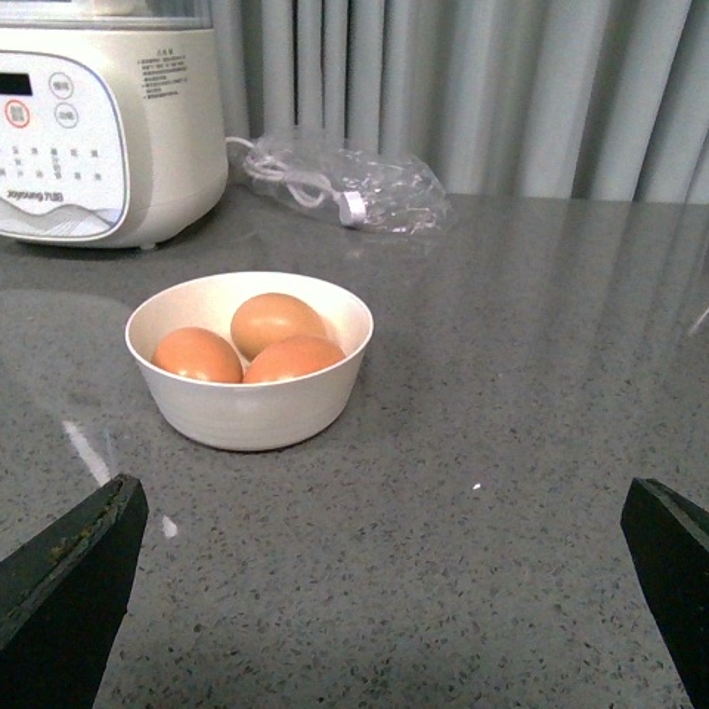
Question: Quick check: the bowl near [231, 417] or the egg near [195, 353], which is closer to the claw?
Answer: the bowl

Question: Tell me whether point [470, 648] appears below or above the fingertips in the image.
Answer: below

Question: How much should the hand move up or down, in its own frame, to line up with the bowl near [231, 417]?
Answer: 7.6 cm down

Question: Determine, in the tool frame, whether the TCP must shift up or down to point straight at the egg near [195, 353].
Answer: down

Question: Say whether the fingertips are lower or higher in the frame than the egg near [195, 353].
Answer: lower

